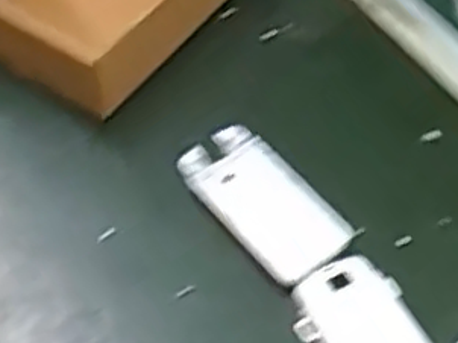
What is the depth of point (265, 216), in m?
0.49
